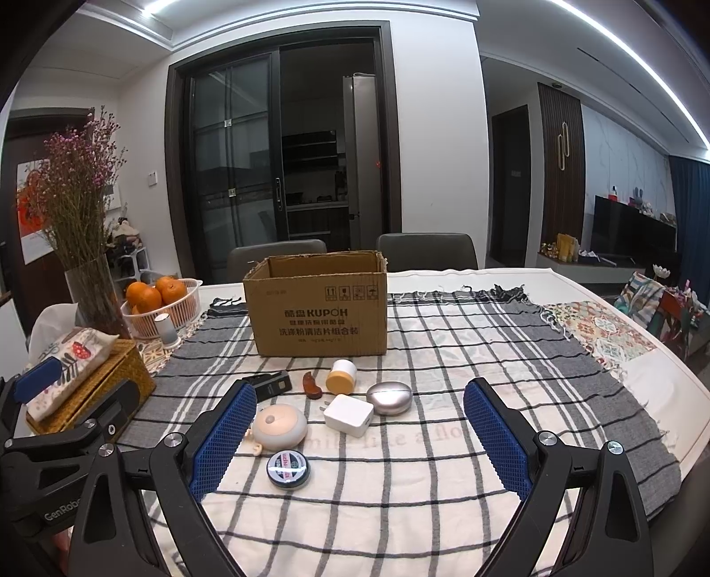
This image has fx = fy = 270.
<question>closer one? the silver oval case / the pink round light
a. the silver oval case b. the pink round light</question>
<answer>b</answer>
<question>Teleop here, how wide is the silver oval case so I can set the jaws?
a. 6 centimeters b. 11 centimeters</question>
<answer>a</answer>
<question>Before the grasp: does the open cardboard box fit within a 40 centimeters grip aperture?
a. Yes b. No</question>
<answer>a</answer>
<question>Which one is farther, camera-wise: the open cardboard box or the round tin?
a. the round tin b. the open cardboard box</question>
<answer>b</answer>
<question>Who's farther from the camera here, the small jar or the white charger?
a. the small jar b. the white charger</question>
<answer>a</answer>
